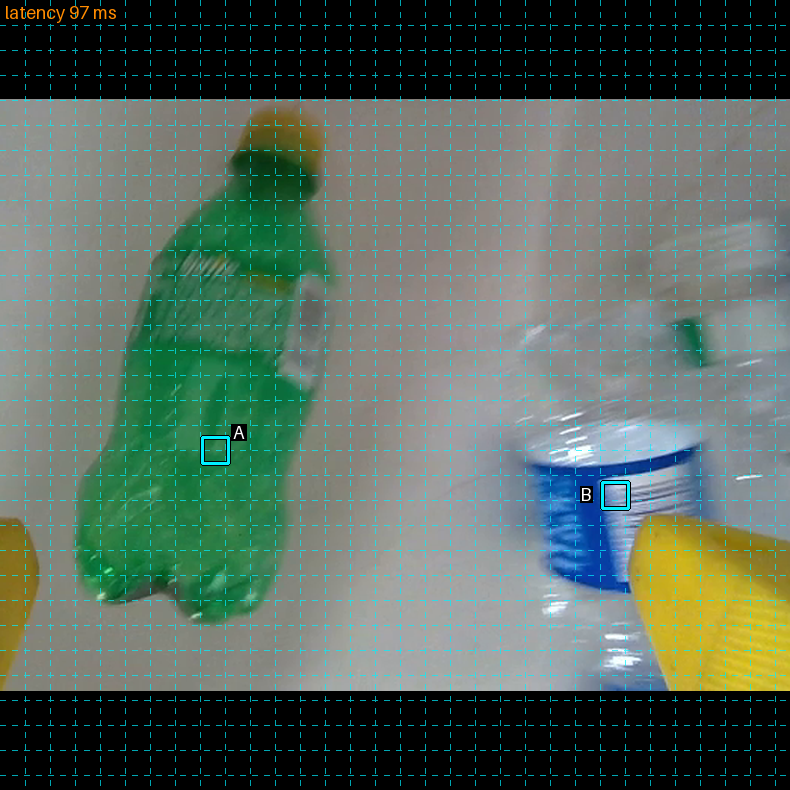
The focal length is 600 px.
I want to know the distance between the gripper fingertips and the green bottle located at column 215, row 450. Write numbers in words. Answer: Seven centimetres.
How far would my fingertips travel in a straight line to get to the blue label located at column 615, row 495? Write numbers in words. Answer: Thirteen centimetres.
